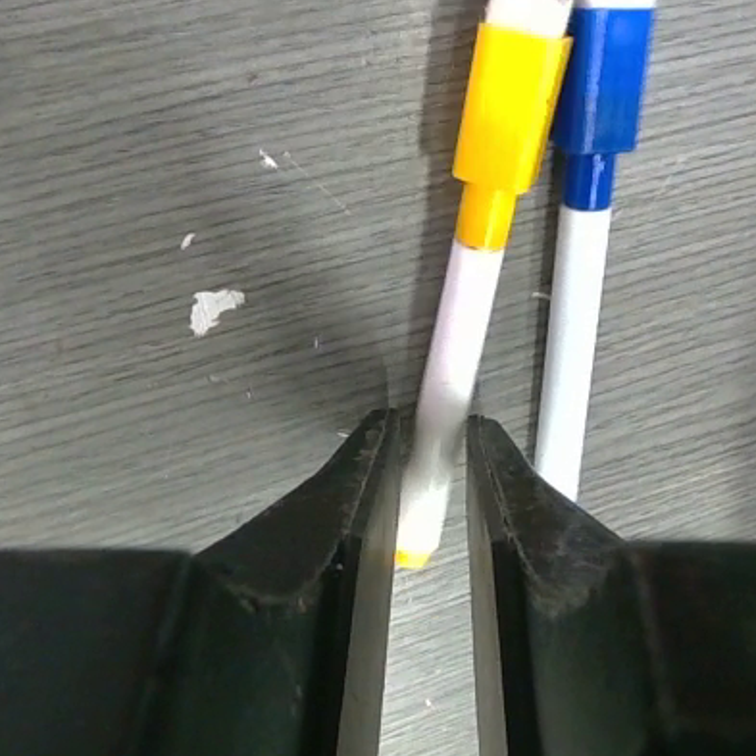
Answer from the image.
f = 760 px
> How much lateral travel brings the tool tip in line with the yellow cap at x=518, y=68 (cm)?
I'd say 1.4 centimetres to the right.
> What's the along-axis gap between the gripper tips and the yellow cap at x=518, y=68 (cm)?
The yellow cap at x=518, y=68 is 2.3 centimetres ahead.
